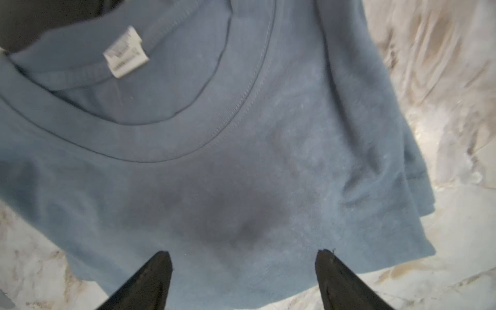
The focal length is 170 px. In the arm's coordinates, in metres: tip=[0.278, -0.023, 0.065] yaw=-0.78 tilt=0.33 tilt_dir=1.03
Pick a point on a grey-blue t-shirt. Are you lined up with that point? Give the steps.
Grey-blue t-shirt: at (241, 134)
Going straight down, the gripper lands at: (249, 223)
Gap right in the picture ≈ -0.005 m
Gap up in the picture ≈ 0.062 m
Picture right, in the arm's axes = (cos(yaw), sin(yaw)) = (cos(-0.78), sin(-0.78)) = (0.711, -0.703)
Picture up, in the arm's axes = (-sin(yaw), cos(yaw)) = (0.703, 0.711)
Move = gap right · picture right + gap up · picture up = -0.005 · (0.711, -0.703) + 0.062 · (0.703, 0.711) = (0.040, 0.048) m
Goal = tip + move = (0.278, -0.023) + (0.040, 0.048) = (0.318, 0.025) m
Distance to move = √(0.040² + 0.048²) = 0.062 m
Lined up (within 0.02 m)? 0.062 ≥ 0.02, so no
